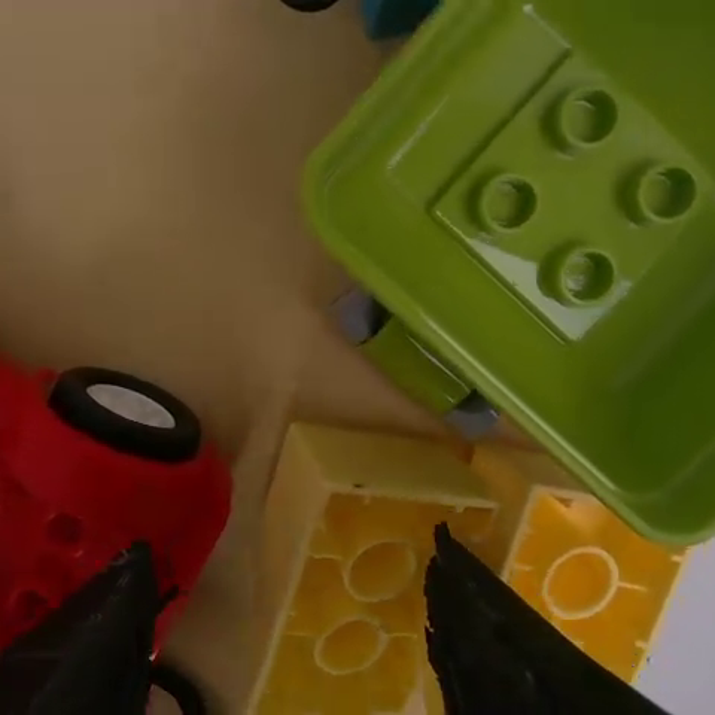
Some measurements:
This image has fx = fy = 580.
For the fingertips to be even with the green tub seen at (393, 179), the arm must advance 0.02 m.
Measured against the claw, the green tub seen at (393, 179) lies right.
